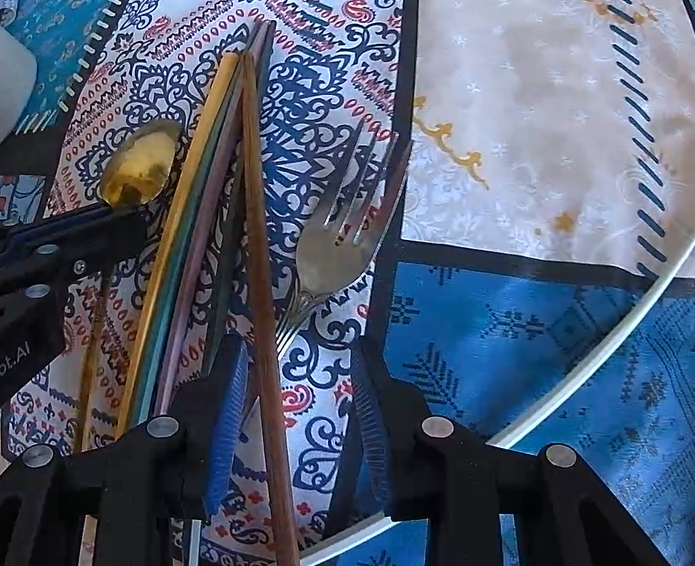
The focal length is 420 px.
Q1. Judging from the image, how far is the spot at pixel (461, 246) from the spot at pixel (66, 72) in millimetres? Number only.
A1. 230

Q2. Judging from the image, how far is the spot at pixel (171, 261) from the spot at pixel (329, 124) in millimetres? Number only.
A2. 78

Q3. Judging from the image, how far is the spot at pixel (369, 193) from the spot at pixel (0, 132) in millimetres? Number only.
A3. 222

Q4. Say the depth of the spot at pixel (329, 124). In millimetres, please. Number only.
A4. 145

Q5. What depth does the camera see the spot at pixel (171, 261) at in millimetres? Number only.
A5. 143

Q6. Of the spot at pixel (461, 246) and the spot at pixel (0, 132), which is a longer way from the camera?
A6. spot at pixel (0, 132)

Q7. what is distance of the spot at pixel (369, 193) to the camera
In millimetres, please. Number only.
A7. 138

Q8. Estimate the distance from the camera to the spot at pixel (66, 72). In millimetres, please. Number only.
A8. 177

